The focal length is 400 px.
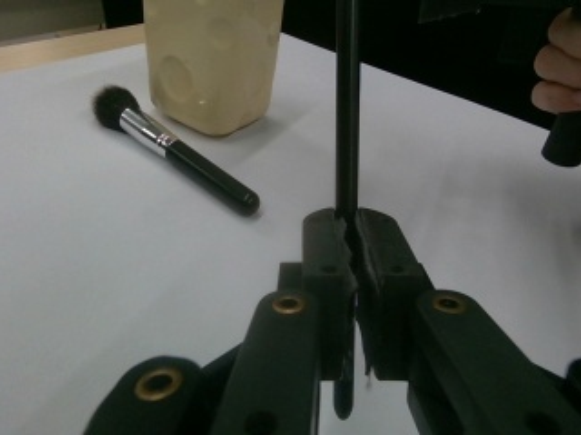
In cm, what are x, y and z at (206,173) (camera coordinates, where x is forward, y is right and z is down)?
(26.3, -5.5, -2.9)

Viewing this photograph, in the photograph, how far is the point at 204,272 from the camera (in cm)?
21.7

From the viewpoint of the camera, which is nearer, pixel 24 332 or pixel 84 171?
pixel 24 332

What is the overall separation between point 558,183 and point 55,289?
41.9cm

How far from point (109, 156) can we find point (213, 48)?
0.104 meters

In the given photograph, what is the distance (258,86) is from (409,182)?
0.480 feet

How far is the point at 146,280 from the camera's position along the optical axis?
0.207 m

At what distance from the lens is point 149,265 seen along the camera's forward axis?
0.703 feet

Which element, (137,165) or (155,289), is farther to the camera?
(137,165)

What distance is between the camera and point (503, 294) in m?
0.243

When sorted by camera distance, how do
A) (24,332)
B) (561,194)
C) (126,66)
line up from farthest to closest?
(126,66) → (561,194) → (24,332)

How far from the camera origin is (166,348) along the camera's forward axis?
0.180 m

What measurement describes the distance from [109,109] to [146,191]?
0.268ft

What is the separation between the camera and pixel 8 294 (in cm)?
18.8

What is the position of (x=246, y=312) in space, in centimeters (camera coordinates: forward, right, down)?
(20.2, -2.2, 4.9)

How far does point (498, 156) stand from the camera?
0.389 metres

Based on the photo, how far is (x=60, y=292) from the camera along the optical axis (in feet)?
0.633
